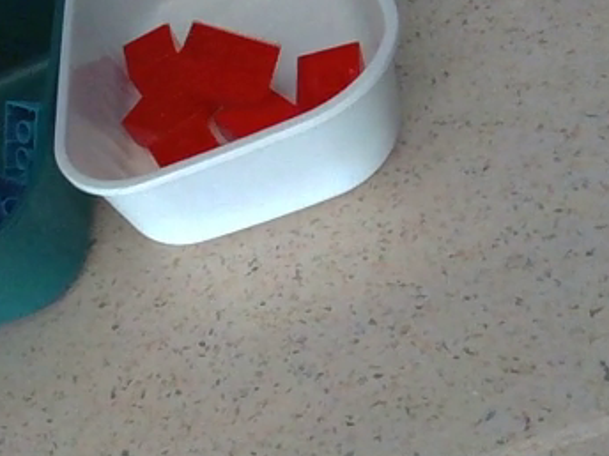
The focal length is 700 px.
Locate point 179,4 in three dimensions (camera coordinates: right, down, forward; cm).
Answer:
(-8.3, -14.7, 46.6)

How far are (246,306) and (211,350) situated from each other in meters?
0.03

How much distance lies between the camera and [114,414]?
301mm

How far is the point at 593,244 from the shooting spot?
282mm

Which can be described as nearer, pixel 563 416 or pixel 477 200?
pixel 563 416

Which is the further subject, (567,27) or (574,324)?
(567,27)

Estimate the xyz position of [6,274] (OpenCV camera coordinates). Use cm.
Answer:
(-14.1, 2.2, 31.4)

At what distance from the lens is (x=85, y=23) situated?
1.309ft

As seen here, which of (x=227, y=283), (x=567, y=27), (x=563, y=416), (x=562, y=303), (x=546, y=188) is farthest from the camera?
(x=567, y=27)

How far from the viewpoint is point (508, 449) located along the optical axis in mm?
244

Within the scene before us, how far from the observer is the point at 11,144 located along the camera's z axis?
41.0 centimetres

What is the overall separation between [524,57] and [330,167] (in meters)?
0.12

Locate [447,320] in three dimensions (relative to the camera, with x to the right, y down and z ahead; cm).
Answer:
(5.6, 3.7, 28.0)

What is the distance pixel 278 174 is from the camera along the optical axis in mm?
301

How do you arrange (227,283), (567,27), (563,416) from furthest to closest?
1. (567,27)
2. (227,283)
3. (563,416)

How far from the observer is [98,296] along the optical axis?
0.35 meters

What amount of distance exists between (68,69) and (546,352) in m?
0.26

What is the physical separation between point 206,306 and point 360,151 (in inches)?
3.90

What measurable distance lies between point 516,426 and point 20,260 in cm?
22.5

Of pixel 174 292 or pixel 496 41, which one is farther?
pixel 496 41

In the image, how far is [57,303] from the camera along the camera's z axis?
352 millimetres

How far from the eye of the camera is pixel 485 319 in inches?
10.87

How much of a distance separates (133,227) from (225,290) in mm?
77
